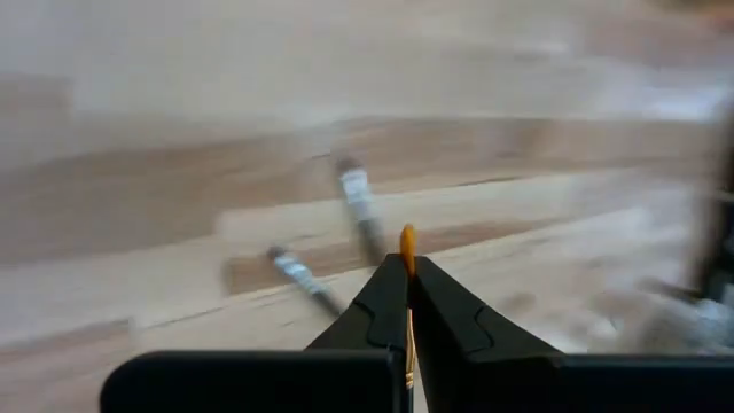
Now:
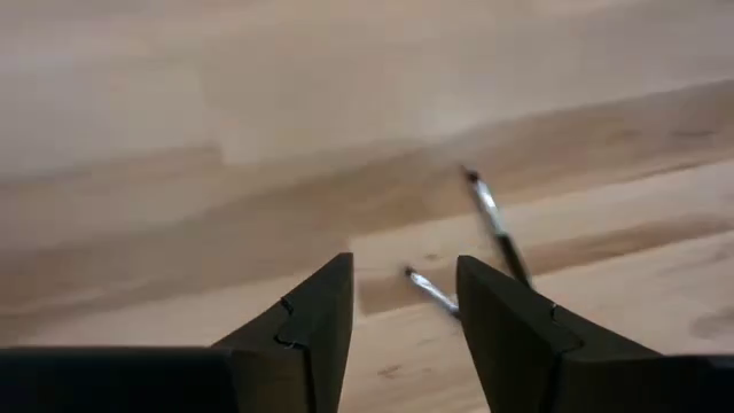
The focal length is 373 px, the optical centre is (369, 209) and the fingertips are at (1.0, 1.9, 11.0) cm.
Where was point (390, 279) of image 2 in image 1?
[258, 258]
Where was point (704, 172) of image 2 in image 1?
[517, 185]
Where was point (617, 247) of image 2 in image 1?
[453, 240]
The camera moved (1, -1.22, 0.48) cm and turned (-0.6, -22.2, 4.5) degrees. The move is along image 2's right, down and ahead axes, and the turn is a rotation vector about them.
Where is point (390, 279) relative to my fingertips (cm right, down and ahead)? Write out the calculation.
Match in image 1: (258, 258)
Lens distortion: small
With the camera's turn undone = (258, 258) rotated by (0.6, 22.2, -4.5) degrees = (410, 255)
Parallax in y = 255 - 279 = -24 px
Pixels from centre = 255 - 209 = 46 px
Depth = (focal length * move down - pixels from centre * move ahead) / parallax = (373 * (-1.22) - 46 * 0.48) / (-24) = (-455.06 - 22.08) / (-24) = -477.14 / (-24) = 19.9 cm
Right of the camera = (x - centre x) * depth / focal length = (390 - 369) * 19.9 / 373 = 1.1 cm
Down from the camera = (y - centre y) * depth / focal length = (279 - 209) * 19.9 / 373 = 3.7 cm
From the fingertips = (right, down, depth) - fingertips = (1.1, 3.7, 19.9) - (1.0, 1.9, 11.0) = (0.1, 1.8, 8.9) cm
Is that point where the fingertips would close? no
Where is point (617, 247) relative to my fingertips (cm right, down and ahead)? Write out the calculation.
Match in image 1: (453, 240)
Lens distortion: small
With the camera's turn undone = (453, 240) rotated by (0.6, 22.2, -4.5) degrees = (631, 227)
Parallax in y = 227 - 247 = -20 px
Pixels from centre = 227 - 209 = 18 px
Depth = (focal length * move down - pixels from centre * move ahead) / parallax = (373 * (-1.22) - 18 * 0.48) / (-20) = (-455.06 - 8.64) / (-20) = -463.7 / (-20) = 23.2 cm
Right of the camera: about 15.6 cm
Down from the camera: about 2.4 cm
From the fingertips = (right, down, depth) - fingertips = (15.6, 2.4, 23.2) - (1.0, 1.9, 11.0) = (14.6, 0.5, 12.2) cm
Is that point where the fingertips would close? no
